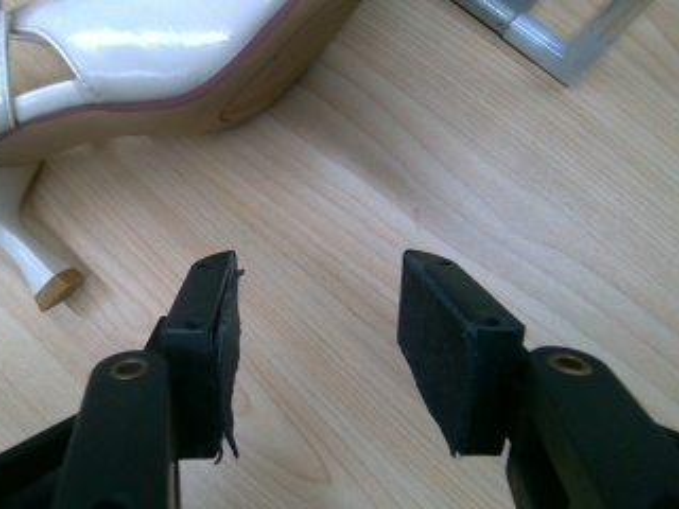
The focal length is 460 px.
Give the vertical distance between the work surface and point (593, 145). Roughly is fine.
Relative to the work surface, the height of point (593, 145) is 0 inches.
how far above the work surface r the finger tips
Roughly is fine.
The tool tip's height over the work surface is 3 inches.
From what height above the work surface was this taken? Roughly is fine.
The lens's height over the work surface is 7 inches.
